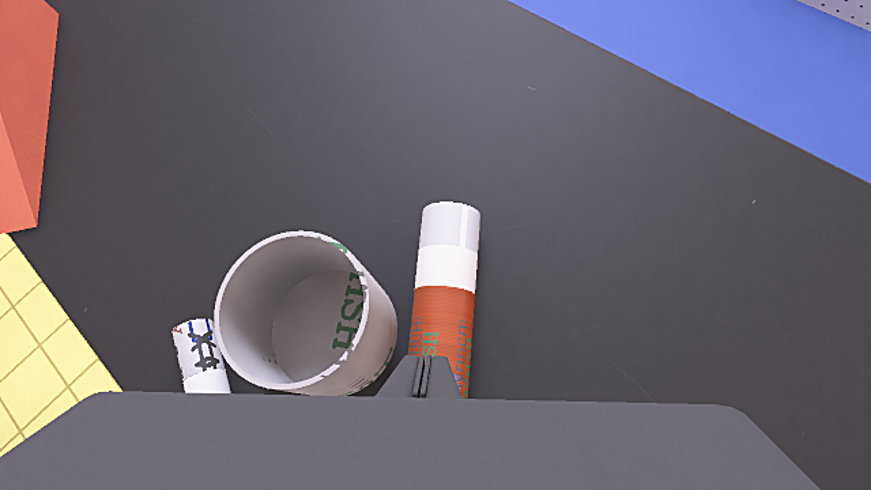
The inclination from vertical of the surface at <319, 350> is 90 deg.
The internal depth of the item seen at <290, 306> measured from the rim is 3.7 centimeters.
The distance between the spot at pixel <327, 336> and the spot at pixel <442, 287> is 4.8 centimeters.
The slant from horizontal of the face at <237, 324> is 90 deg.
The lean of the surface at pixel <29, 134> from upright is 0 deg.
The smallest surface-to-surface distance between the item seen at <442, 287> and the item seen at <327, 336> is 0.7 centimeters.
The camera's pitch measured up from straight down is 20 deg.
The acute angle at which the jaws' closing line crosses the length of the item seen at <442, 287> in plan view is 86 deg.
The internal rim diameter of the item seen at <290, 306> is 4.4 centimeters.
